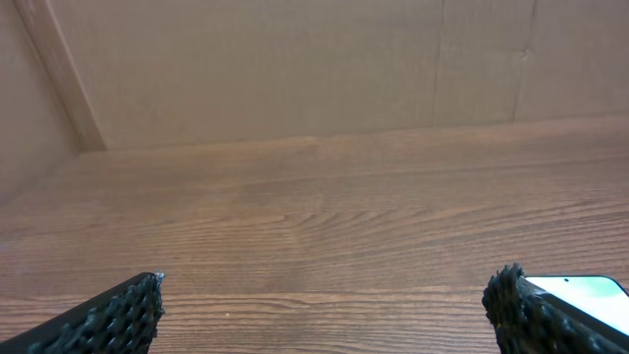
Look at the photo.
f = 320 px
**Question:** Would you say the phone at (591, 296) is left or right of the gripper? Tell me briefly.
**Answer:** Hmm, right.

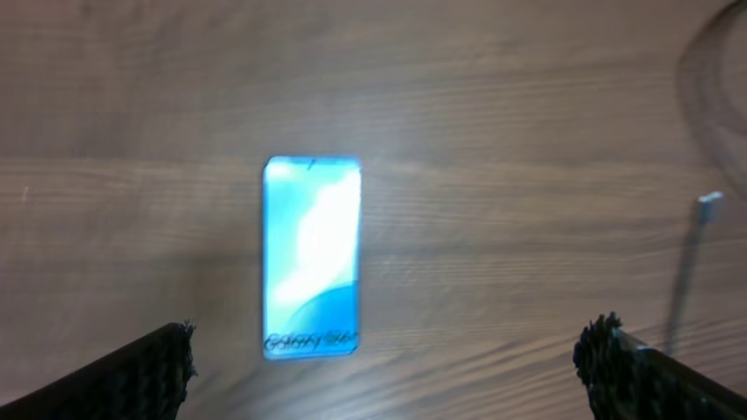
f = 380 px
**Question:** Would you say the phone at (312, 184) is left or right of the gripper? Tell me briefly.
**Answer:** Hmm, left.

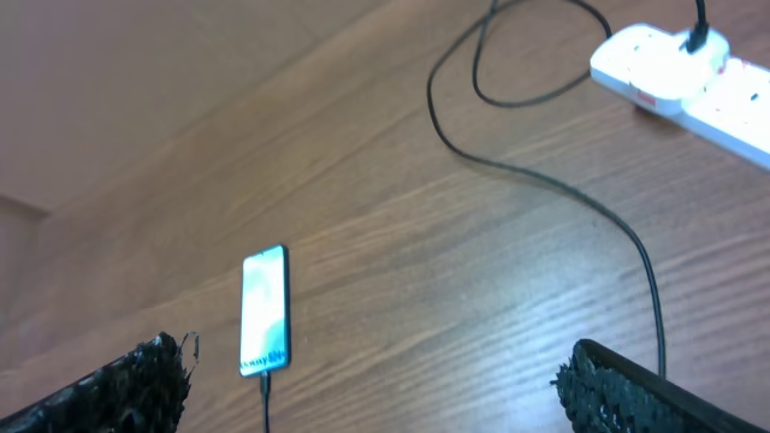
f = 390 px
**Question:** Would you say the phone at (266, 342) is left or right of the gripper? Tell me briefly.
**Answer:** Hmm, left.

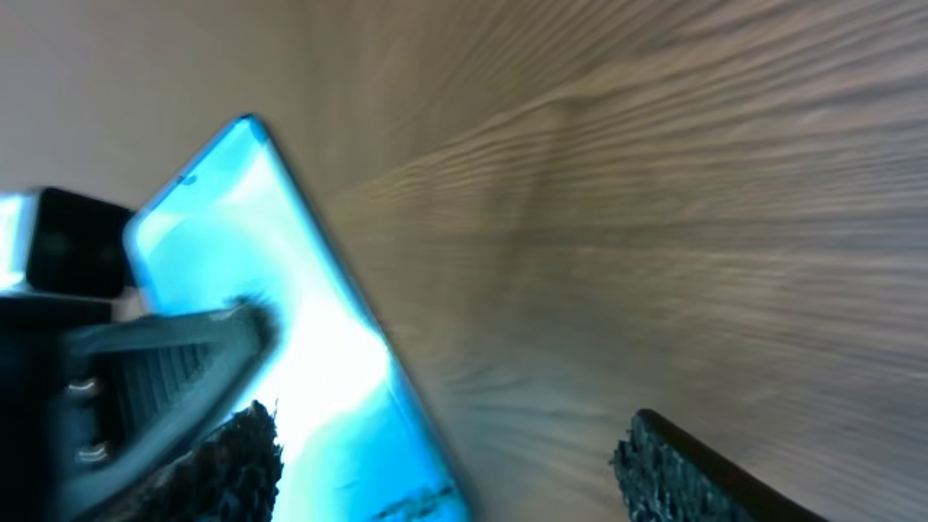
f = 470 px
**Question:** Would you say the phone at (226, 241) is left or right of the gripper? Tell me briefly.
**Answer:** Hmm, left.

